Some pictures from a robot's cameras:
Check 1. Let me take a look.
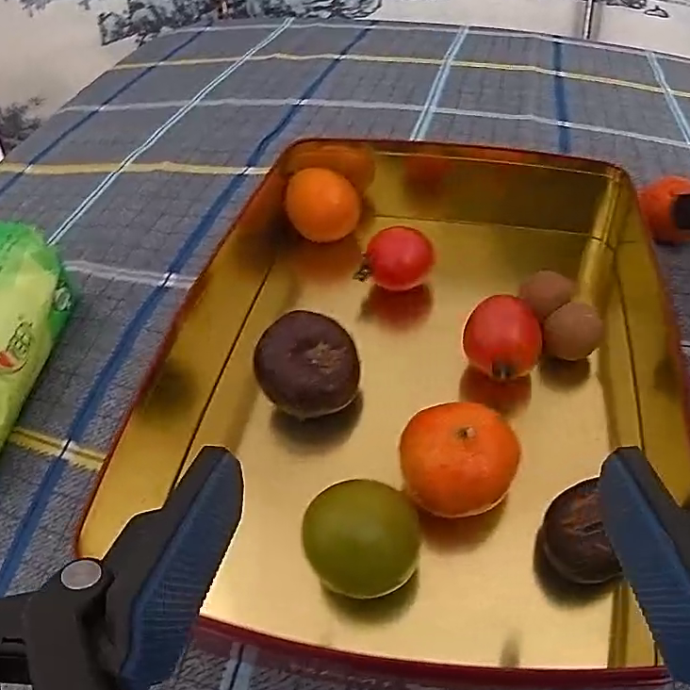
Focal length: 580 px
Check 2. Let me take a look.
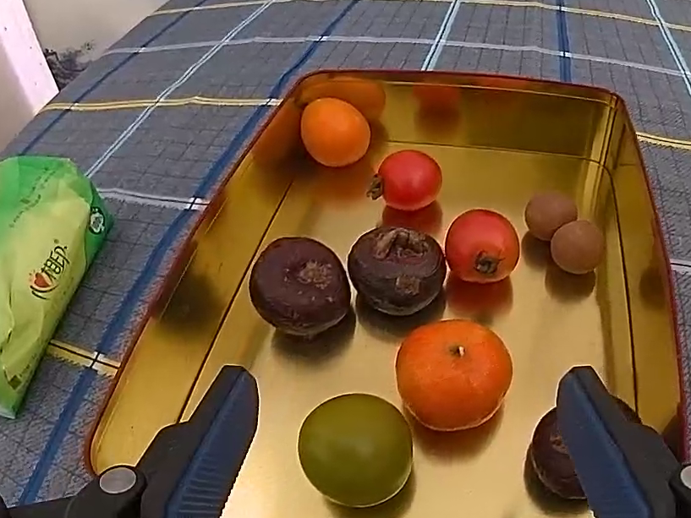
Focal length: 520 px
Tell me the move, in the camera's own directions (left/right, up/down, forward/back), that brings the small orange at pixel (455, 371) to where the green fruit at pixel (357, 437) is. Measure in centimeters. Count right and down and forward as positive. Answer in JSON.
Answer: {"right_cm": -3.1, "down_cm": 1.7, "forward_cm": -1.5}
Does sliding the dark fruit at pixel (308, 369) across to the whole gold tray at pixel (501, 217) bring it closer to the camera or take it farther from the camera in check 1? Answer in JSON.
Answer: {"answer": "farther"}
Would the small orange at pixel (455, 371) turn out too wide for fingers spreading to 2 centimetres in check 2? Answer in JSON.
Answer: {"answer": true}
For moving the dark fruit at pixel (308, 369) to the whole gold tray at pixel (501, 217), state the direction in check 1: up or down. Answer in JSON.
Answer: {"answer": "up"}
